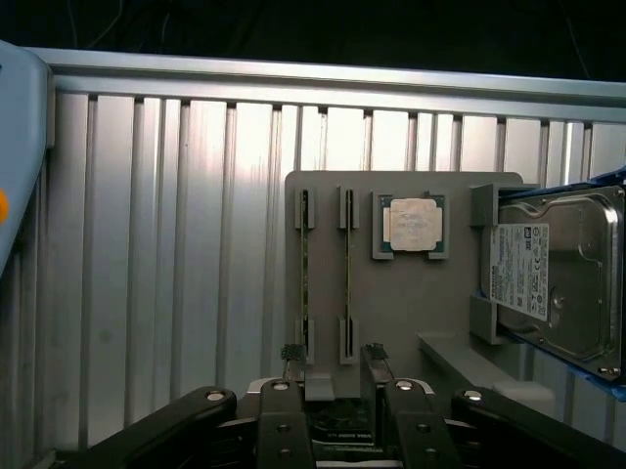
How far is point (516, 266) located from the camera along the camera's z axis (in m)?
0.271

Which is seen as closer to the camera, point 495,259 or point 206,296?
point 495,259

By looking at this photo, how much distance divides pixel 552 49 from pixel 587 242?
50.37 inches

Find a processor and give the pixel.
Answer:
(410, 223)

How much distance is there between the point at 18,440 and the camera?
0.336 metres

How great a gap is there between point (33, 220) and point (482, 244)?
38.6 cm

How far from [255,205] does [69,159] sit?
165mm

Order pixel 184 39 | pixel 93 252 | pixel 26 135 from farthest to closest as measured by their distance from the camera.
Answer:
1. pixel 184 39
2. pixel 93 252
3. pixel 26 135

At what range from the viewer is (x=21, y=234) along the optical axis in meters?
0.330

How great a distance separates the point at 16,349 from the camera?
1.094 feet

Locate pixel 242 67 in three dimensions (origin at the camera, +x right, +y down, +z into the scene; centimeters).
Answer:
(-6.0, -14.8, 33.1)

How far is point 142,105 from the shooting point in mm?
333

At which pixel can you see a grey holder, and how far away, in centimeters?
[410,304], 33.3 centimeters

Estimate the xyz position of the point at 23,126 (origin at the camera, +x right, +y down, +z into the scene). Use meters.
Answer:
(-0.221, -0.087, 0.292)

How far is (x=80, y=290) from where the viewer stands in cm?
33.3

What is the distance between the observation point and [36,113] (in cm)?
29.4

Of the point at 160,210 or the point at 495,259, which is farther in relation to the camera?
the point at 160,210

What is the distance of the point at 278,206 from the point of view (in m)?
0.336

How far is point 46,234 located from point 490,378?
0.365 m
